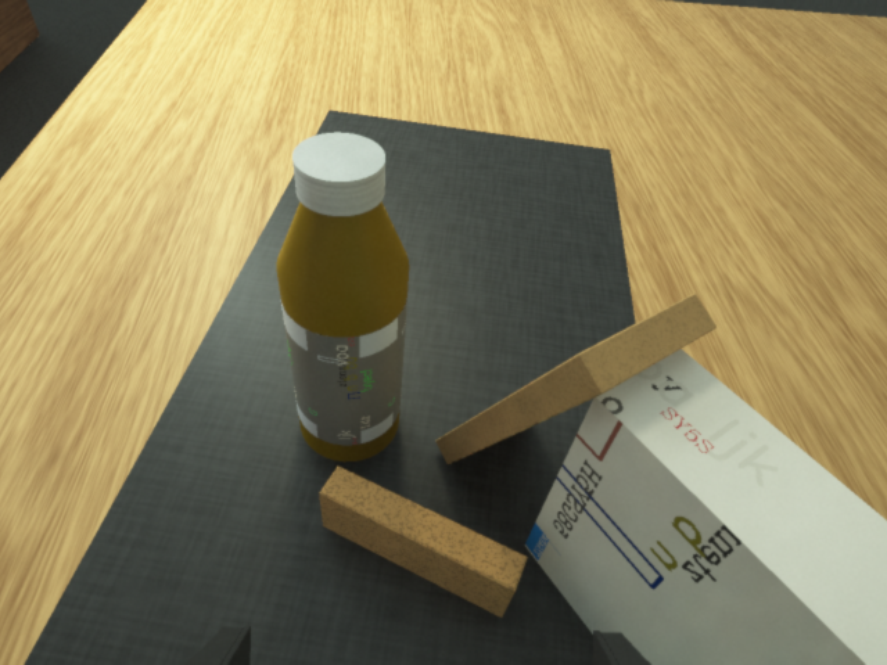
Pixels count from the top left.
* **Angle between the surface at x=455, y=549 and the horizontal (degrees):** 1 deg
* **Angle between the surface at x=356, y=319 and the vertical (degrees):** 0 deg
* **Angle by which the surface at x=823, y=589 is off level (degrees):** 0 deg
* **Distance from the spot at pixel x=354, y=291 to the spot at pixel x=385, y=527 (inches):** 4 inches
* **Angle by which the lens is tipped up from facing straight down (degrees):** 43 deg
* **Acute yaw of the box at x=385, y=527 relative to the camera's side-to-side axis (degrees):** 25 deg
